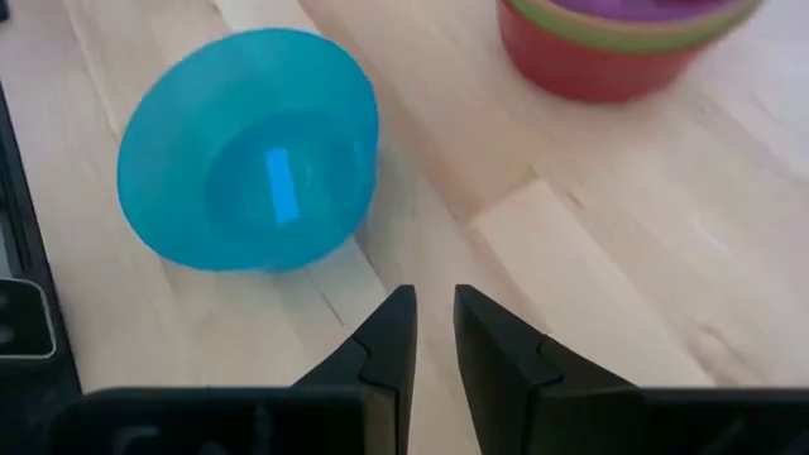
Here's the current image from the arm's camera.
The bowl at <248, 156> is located 6.4 in from the end effector's fingertips.
